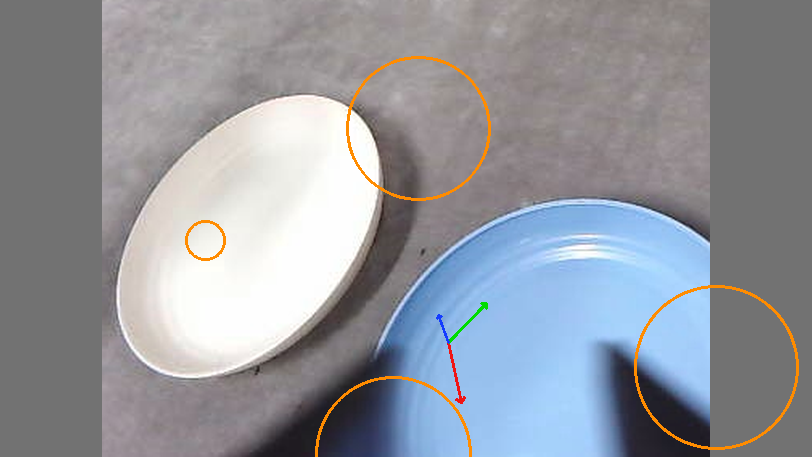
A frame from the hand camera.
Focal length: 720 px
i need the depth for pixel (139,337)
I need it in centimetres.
Roughly 47.1 cm

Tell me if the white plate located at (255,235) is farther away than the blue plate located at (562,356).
Yes

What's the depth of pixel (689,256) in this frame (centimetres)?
Roughly 32.3 cm

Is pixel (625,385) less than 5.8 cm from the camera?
No

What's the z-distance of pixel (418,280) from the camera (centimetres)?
Roughly 38.1 cm

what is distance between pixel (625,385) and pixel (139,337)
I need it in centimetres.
Roughly 41.9 cm

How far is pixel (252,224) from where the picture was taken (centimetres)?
Roughly 50.8 cm

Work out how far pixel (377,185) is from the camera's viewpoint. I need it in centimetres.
Roughly 43.6 cm

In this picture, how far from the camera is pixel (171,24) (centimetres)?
Roughly 69.5 cm

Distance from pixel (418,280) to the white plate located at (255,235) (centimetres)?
Roughly 16.1 cm

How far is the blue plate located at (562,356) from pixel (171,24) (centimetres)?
Roughly 51.7 cm

